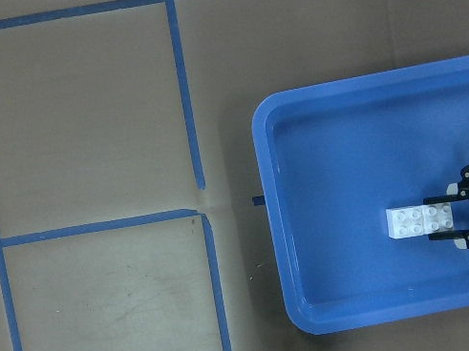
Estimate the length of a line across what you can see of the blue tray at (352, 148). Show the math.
Actual size ~ 26.8 cm
Opposite edges: (390, 70), (436, 311)
Apparent size = sqrt((436 - 390)**2 + (311 - 70)**2) = 245 px
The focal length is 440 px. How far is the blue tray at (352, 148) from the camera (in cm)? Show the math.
Depth = focal length * actual size / apparent size = 440 * 26.8 / 245 = 48.1 cm
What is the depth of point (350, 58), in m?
0.50
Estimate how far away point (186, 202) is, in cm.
50.9
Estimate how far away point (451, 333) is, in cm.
52.1
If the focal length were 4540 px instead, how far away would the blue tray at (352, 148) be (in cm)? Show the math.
Depth = focal length * actual size / apparent size = 4540 * 26.8 / 245 = 496.6 cm
